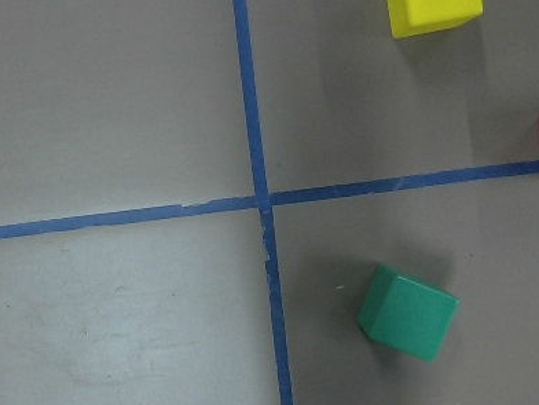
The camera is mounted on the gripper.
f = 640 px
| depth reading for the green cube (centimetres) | 45 |
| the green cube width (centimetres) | 6 |
